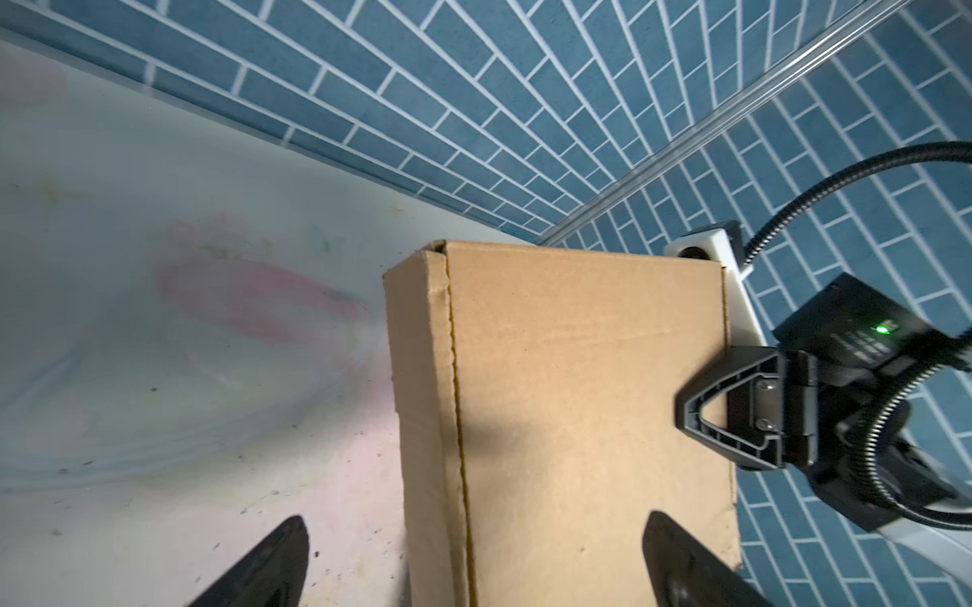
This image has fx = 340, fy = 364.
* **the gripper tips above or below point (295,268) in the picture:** below
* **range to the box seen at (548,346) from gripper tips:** 65 mm
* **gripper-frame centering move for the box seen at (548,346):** right 30 mm and up 24 mm
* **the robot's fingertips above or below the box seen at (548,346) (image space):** below
